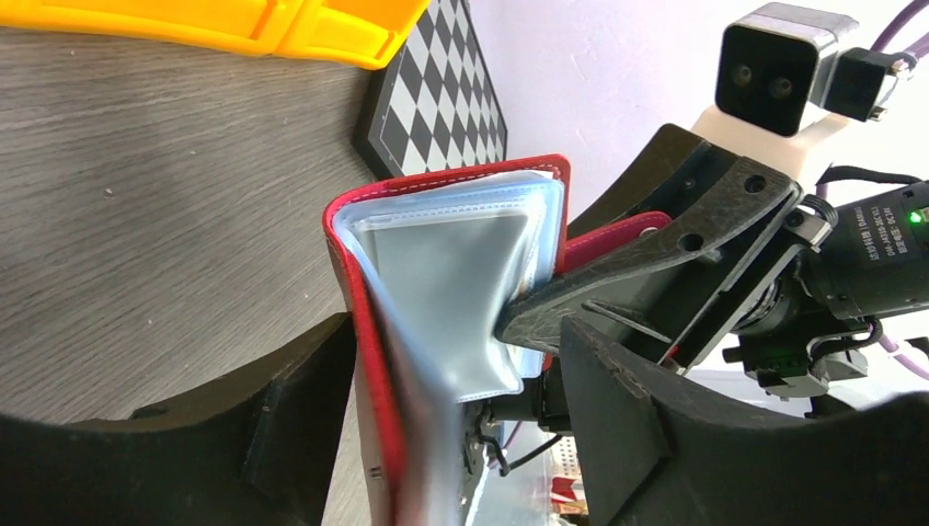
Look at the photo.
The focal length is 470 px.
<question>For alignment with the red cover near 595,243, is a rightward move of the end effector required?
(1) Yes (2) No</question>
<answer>1</answer>
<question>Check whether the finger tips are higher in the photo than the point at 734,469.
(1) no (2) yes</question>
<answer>2</answer>
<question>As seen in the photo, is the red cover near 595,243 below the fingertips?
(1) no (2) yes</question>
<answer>1</answer>
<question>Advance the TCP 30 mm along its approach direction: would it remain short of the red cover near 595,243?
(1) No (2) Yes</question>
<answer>2</answer>
